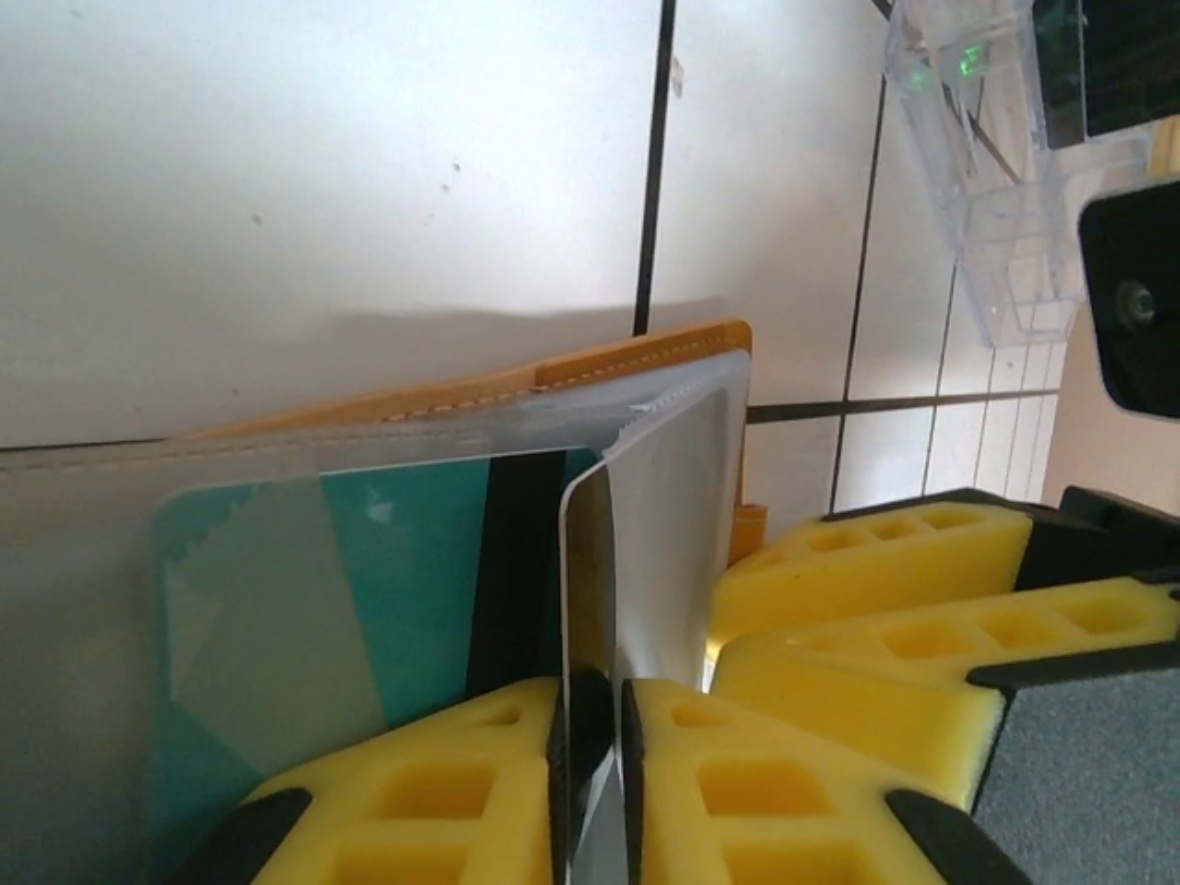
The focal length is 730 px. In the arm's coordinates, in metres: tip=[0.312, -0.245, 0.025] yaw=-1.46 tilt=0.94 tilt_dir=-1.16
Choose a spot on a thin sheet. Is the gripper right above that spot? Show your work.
Thin sheet: at (589, 576)
Going straight down, the gripper lands at: (597, 712)
Gap right in the image ≈ -0.005 m
Gap up in the image ≈ 0.021 m
Image right, in the arm's axes = (cos(yaw), sin(yaw)) = (cos(-1.46), sin(-1.46)) = (0.111, -0.994)
Image up, in the arm's axes = (-sin(yaw), cos(yaw)) = (0.994, 0.111)
Move = gap right × image right + gap up × image up = -0.005 × (0.111, -0.994) + 0.021 × (0.994, 0.111) = (0.020, 0.007) m
Goal = tip + move = (0.312, -0.245) + (0.020, 0.007) = (0.332, -0.238) m
Distance to move = √(0.020² + 0.007²) = 0.021 m
Lined up (within 0.02 m)? 0.021 ≥ 0.02, so no
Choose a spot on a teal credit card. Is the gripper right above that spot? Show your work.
Teal credit card: at (259, 609)
Going straight down, the gripper lands at: (597, 712)
Gap right in the image ≈ -0.037 m
Gap up in the image ≈ 0.024 m
Image right, in the arm's axes = (cos(yaw), sin(yaw)) = (cos(-1.46), sin(-1.46)) = (0.111, -0.994)
Image up, in the arm's axes = (-sin(yaw), cos(yaw)) = (0.994, 0.111)
Move = gap right × image right + gap up × image up = -0.037 × (0.111, -0.994) + 0.024 × (0.994, 0.111) = (0.020, 0.039) m
Goal = tip + move = (0.312, -0.245) + (0.020, 0.039) = (0.332, -0.206) m
Distance to move = √(0.020² + 0.039²) = 0.044 m
Lined up (within 0.02 m)? 0.044 ≥ 0.02, so no
